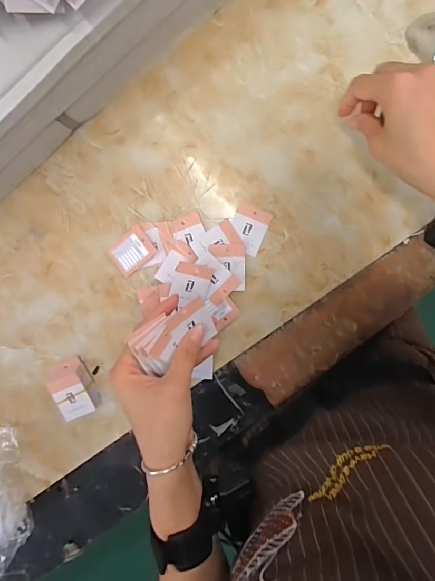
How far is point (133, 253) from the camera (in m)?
0.425
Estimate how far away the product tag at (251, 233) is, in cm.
41.5
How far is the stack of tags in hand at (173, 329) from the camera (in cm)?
33.7
